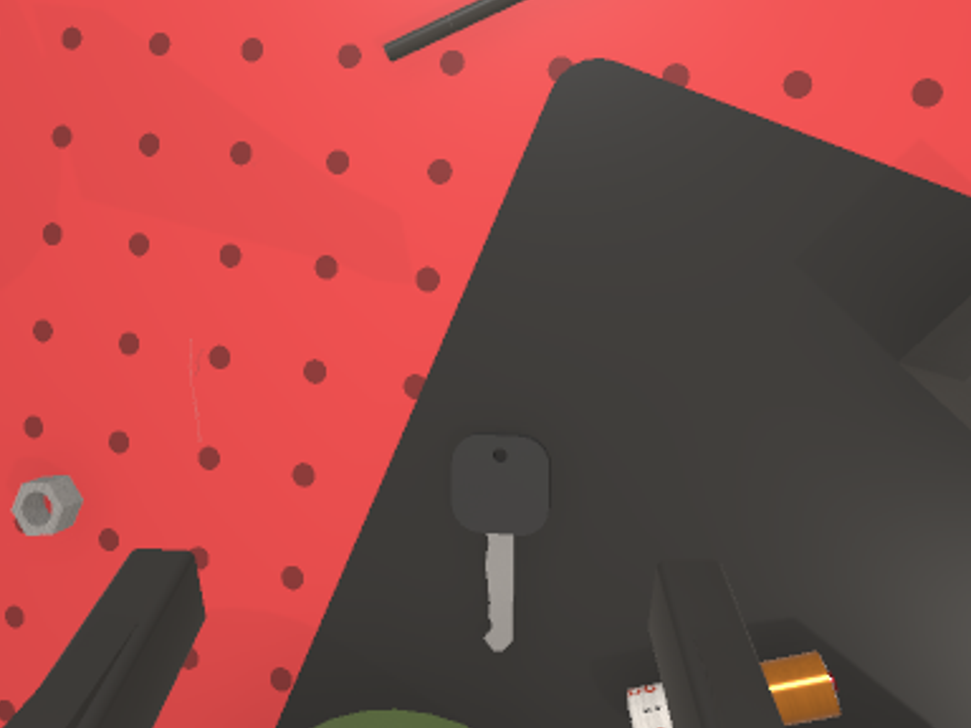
How much approach distance remains between the fingertips and the key near [501, 509]? (Unit: inches)
=> ~3 inches
sideways move needed to align with the nut near [39, 511]? (Unit: inches)
=> Left 5 inches
how far left or right do the fingers have to go to be in line with the battery near [790, 686]
(Unit: inches)
=> Right 3 inches
How far must you still advance to be level with the nut near [39, 511]? (Unit: inches)
=> ~4 inches
You're looking through the wrist camera. How would you move to aim straight at the spot at [565, 721]? (Unit: inches)
=> Right 1 inch; down 4 inches
